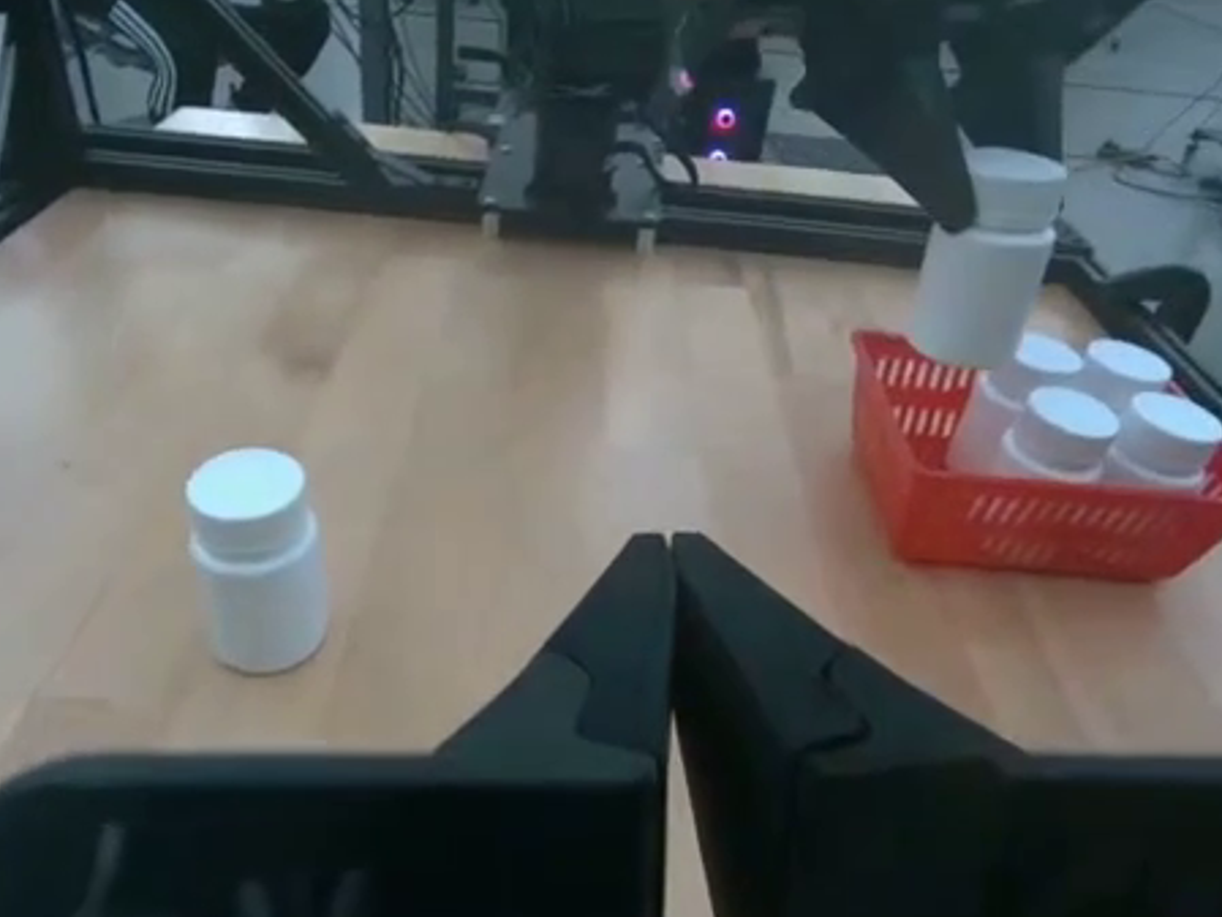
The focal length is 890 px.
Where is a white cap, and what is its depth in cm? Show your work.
Pixel: (246, 485)
Opposite edges: (189, 503), (306, 503)
Apparent size = 306 - 189 = 117 px
True size ≈ 3.4 cm
Depth = focal length · true size / apparent size = 890 · 3.4 / 117 = 25.9 cm
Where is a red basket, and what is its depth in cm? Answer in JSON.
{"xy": [989, 523], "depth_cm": 36.2}
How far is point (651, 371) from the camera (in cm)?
49.3
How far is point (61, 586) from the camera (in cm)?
32.9
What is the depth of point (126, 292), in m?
0.507
